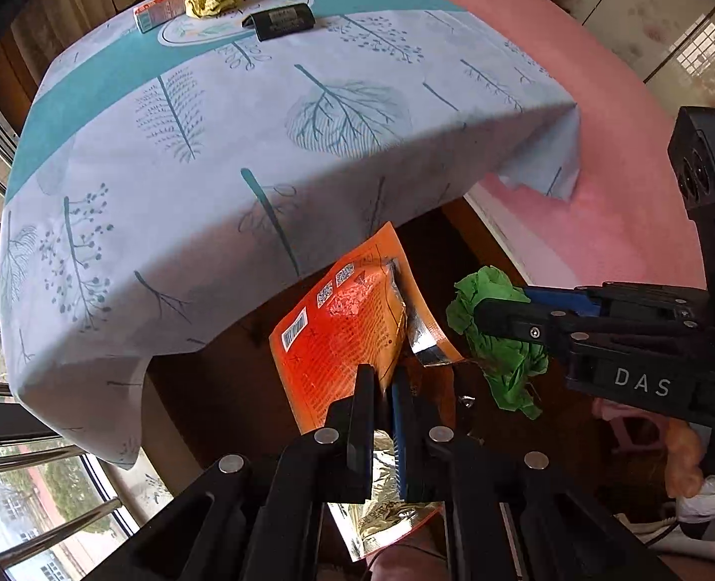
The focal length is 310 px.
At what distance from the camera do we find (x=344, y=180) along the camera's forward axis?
0.630 ft

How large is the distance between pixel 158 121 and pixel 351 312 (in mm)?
217

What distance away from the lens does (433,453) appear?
7.0 cm

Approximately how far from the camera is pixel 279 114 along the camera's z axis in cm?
18.8

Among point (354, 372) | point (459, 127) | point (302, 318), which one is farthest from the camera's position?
point (459, 127)

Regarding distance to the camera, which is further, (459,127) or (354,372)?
(459,127)

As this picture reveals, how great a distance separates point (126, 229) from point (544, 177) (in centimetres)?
49.1

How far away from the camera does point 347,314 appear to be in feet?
0.425

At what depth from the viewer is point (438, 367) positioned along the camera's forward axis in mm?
126

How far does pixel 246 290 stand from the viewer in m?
0.252

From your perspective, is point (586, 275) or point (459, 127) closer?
point (459, 127)

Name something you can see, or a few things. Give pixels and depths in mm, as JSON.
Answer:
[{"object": "orange wrapper", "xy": [341, 337], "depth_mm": 127}]

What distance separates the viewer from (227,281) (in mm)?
212

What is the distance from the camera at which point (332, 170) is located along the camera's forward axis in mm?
182

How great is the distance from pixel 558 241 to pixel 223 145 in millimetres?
533

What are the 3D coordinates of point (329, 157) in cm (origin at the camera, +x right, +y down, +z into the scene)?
(-1.8, -8.4, 18.2)

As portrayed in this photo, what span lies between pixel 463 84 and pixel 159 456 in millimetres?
727

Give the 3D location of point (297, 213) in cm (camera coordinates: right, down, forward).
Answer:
(-3.9, -5.0, 19.4)
